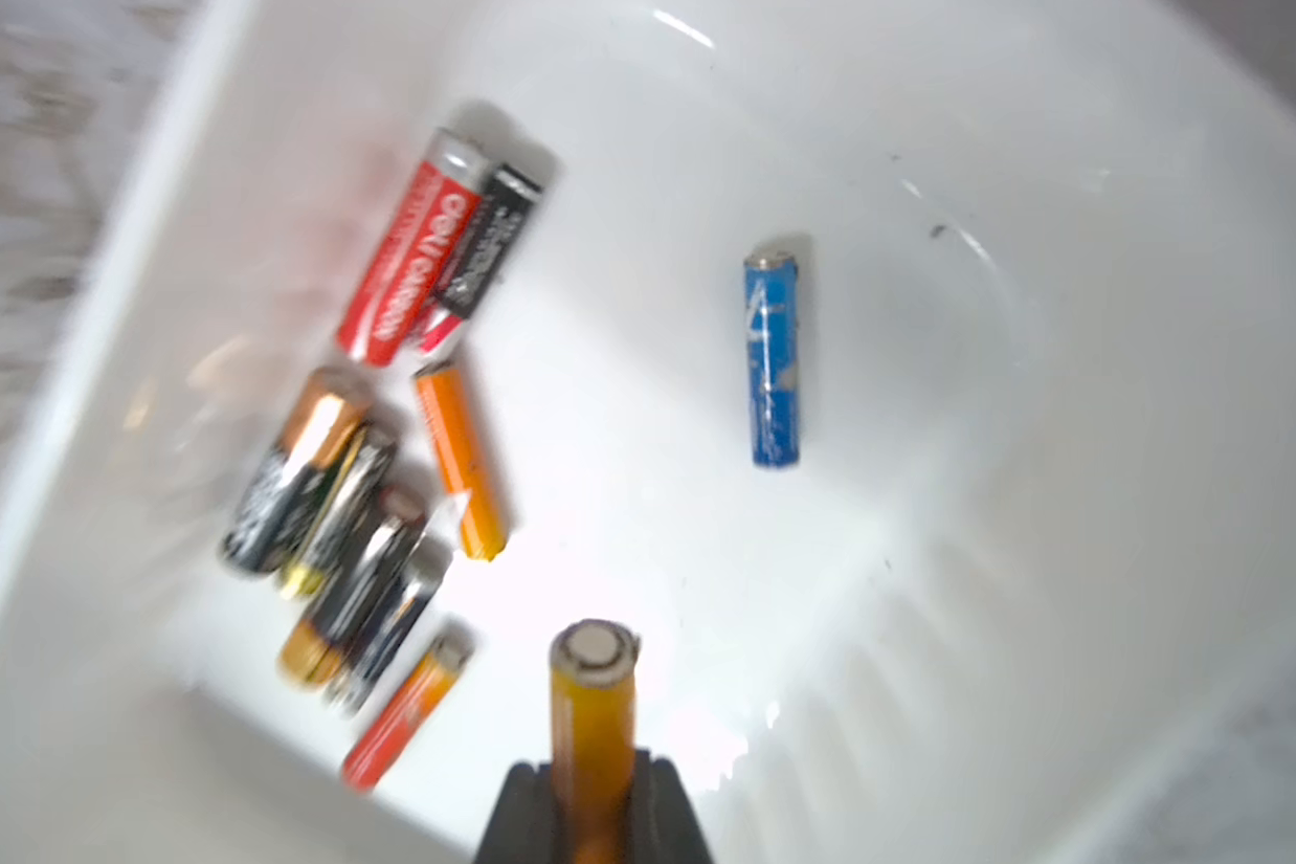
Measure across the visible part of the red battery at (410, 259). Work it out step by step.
True size ≈ 4.9 cm
Edges: (358, 361), (470, 144)
Apparent size = √((470 - 358)² + (361 - 144)²) = 244 px
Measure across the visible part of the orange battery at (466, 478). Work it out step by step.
True size ≈ 4.4 cm
Edges: (434, 364), (489, 560)
Apparent size = √((489 - 434)² + (560 - 364)²) = 204 px
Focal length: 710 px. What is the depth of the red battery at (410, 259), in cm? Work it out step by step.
Distance from the camera = focal length · true size / apparent size = 710 · 4.9 / 244 = 14.3 cm
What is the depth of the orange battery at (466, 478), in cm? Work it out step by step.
Distance from the camera = focal length · true size / apparent size = 710 · 4.4 / 204 = 15.3 cm
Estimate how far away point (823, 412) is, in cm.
15.8
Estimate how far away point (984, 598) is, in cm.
16.9
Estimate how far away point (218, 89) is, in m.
0.089
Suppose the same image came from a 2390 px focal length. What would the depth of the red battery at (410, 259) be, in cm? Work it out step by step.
Distance from the camera = focal length · true size / apparent size = 2390 · 4.9 / 244 = 48.0 cm
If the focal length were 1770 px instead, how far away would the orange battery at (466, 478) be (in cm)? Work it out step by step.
Distance from the camera = focal length · true size / apparent size = 1770 · 4.4 / 204 = 38.2 cm
